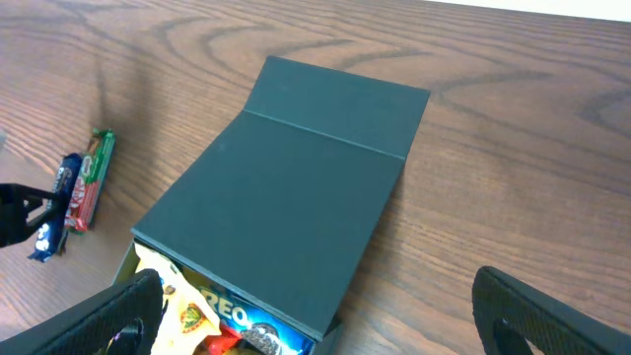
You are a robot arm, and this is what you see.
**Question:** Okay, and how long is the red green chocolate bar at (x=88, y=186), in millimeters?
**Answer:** 135 mm

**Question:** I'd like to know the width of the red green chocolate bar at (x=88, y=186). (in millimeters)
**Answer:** 31 mm

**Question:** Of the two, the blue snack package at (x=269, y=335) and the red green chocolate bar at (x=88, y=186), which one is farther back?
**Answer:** the red green chocolate bar

